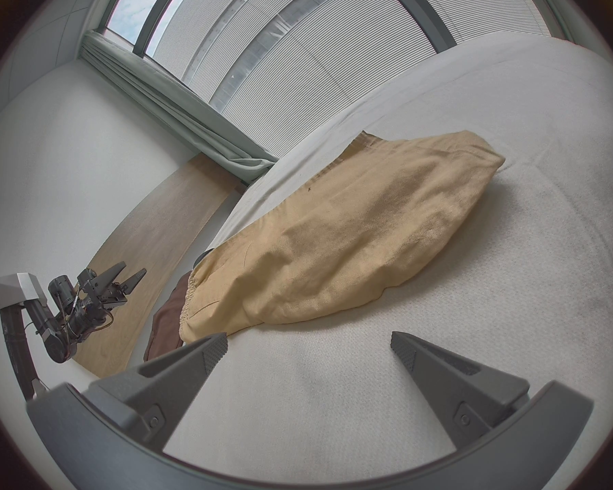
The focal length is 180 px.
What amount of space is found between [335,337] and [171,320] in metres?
0.455

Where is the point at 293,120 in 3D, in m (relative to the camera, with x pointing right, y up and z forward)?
(-0.082, 0.767, 0.957)

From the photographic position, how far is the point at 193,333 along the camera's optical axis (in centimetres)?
23.1

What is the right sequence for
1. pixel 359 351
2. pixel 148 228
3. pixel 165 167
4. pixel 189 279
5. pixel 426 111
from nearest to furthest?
pixel 359 351 → pixel 426 111 → pixel 189 279 → pixel 148 228 → pixel 165 167

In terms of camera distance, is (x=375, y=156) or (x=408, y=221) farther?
(x=375, y=156)

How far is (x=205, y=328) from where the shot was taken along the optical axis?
21.5 centimetres

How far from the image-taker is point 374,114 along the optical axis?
348mm

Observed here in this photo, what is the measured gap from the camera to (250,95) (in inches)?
34.38

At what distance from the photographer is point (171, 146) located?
982mm

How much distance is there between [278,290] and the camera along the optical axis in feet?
0.524

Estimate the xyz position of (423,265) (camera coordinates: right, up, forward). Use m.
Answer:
(0.068, -0.012, 0.091)

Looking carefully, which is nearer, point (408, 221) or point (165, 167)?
point (408, 221)

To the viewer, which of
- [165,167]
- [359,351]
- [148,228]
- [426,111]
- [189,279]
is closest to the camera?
[359,351]

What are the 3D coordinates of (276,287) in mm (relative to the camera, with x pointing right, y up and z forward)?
(-29, -40, 166)

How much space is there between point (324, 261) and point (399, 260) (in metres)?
0.055

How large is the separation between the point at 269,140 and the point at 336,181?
1069 mm

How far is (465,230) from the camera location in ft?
0.277

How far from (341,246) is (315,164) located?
0.328 metres

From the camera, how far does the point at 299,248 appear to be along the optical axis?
159 millimetres

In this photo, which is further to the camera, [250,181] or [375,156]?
[250,181]

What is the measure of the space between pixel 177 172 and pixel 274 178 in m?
0.789

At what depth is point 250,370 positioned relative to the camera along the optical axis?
0.152 m

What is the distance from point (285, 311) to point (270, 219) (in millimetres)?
198
